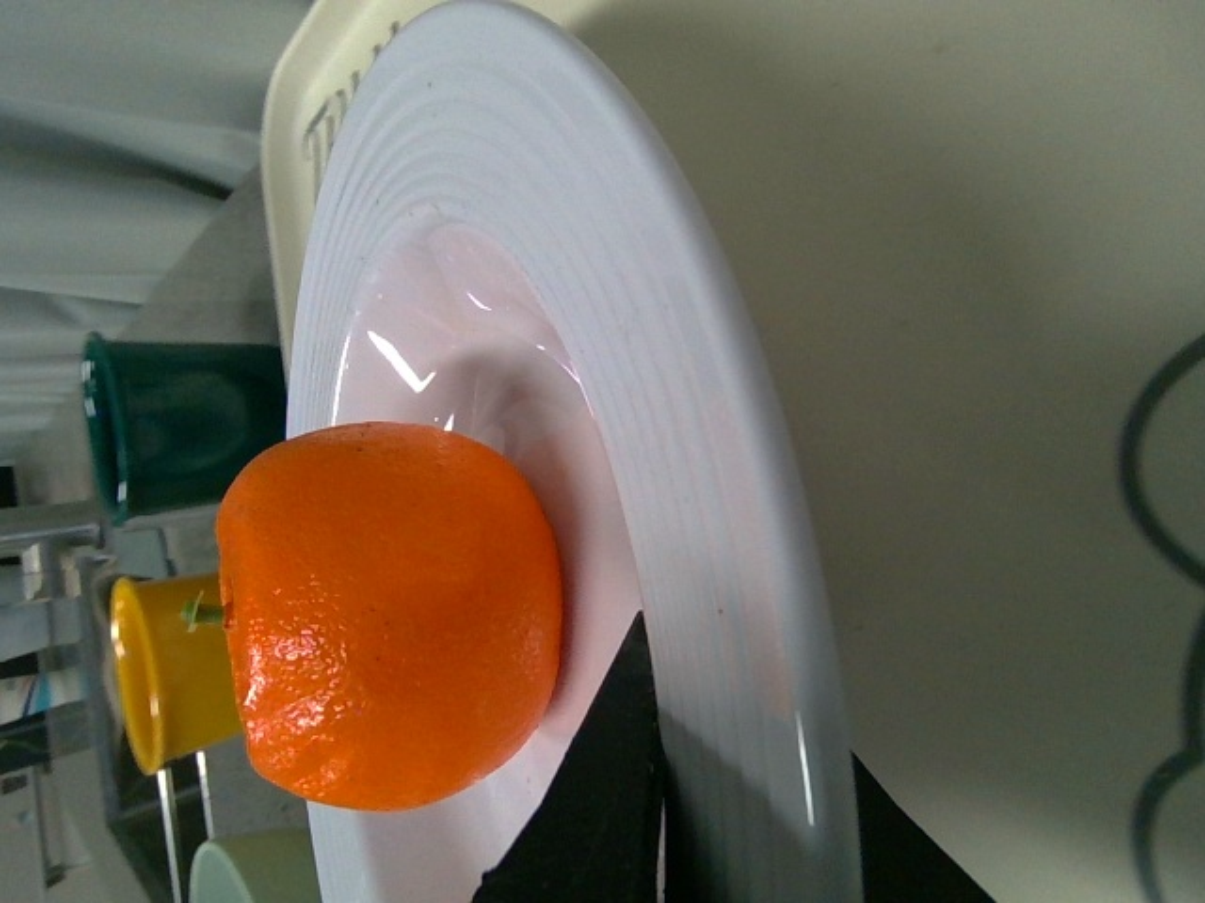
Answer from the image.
width of the orange at pixel 385,612, in inches? Roughly is fine. Just the number.
Answer:
2
Which one's nearer, the plate at pixel 622,377 or the orange at pixel 385,612?
Answer:
plate
